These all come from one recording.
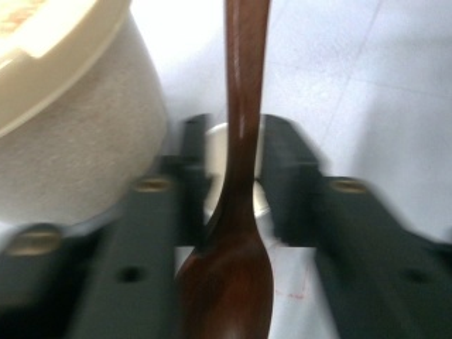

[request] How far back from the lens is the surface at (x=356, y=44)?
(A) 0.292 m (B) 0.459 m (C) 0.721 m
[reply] A
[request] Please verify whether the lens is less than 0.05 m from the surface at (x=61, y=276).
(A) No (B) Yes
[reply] A
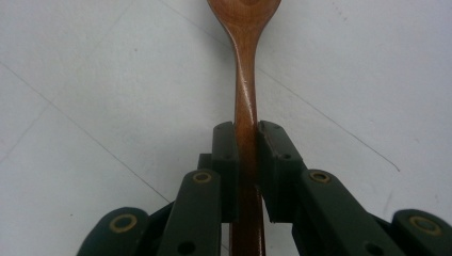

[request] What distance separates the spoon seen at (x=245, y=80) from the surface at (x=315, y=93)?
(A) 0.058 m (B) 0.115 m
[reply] A
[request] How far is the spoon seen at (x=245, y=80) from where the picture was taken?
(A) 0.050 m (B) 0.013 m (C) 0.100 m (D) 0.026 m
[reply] C
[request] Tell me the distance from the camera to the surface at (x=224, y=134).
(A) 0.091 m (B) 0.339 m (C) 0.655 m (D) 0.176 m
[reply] A
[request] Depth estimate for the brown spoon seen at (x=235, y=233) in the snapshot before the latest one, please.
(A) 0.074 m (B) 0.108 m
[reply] B
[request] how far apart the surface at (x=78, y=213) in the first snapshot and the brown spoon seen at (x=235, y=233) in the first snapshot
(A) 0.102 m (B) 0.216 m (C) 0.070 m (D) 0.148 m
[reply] D
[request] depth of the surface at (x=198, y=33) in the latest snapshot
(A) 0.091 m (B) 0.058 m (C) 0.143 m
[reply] C
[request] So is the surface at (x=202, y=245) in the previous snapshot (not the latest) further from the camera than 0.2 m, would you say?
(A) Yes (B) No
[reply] B
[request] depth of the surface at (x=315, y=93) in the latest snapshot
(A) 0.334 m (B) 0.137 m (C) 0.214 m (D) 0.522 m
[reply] B
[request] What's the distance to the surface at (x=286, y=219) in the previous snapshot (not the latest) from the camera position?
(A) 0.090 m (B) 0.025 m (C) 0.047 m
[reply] A
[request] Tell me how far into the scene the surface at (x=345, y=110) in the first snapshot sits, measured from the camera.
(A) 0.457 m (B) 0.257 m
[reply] B
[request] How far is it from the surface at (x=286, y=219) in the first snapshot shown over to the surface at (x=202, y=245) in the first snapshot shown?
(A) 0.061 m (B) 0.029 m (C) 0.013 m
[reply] B
